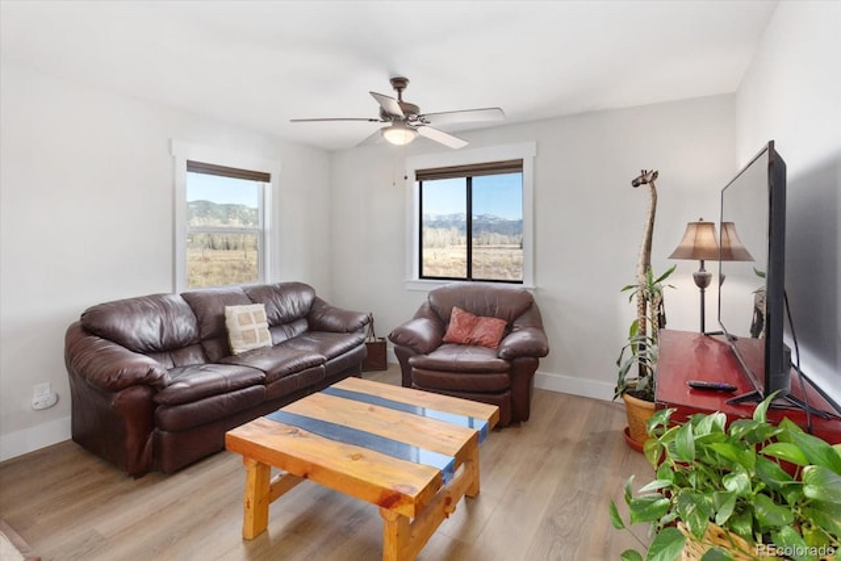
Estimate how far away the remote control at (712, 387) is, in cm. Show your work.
Opposite edges: (687, 384), (737, 389)
True size parallel to the image plane ≈ 17.7 cm
Size in the image = √((737 - 687)² + (389 - 384)²) = 50 px
Focal length ≈ 420 px
Distance from the camera = focal length × true size / size in the image = 420 × 17.7 / 50 = 148.7 cm
